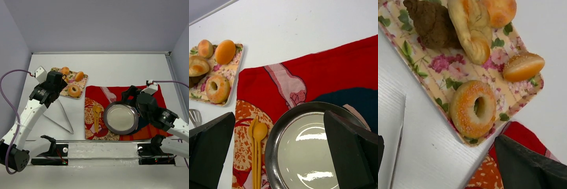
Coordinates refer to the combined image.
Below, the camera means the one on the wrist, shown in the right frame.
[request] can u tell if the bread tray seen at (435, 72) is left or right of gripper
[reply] left
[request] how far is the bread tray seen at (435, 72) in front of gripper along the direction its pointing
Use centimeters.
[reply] 20.0
